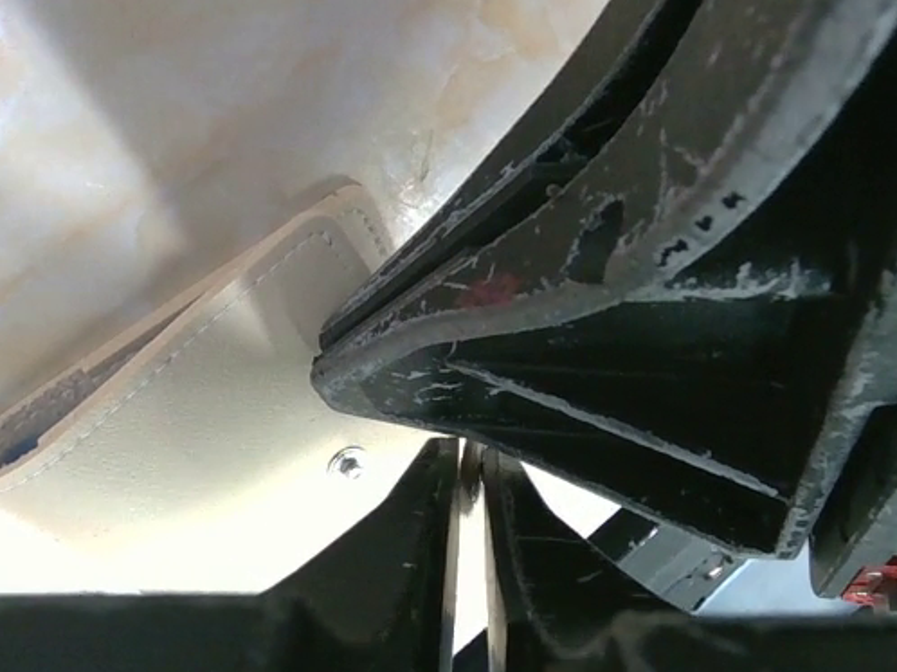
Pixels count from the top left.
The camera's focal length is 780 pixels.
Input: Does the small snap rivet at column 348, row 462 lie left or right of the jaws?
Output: Left
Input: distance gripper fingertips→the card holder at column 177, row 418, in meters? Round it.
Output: 0.05 m
